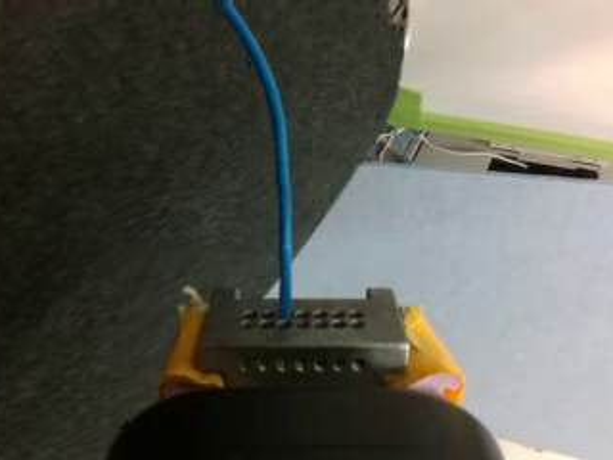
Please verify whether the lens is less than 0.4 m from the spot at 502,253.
No
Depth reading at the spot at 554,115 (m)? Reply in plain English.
About 0.545 m.
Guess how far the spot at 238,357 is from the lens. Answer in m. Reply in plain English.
Roughly 0.110 m from the viewpoint.
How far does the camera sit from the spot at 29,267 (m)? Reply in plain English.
About 0.308 m.
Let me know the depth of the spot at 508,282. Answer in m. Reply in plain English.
Roughly 0.655 m from the viewpoint.
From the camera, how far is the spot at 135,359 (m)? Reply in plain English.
It's about 0.374 m away.
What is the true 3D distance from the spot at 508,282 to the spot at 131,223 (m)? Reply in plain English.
Around 0.455 m, point to point.
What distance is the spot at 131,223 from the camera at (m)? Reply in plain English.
I'd estimate 0.354 m.
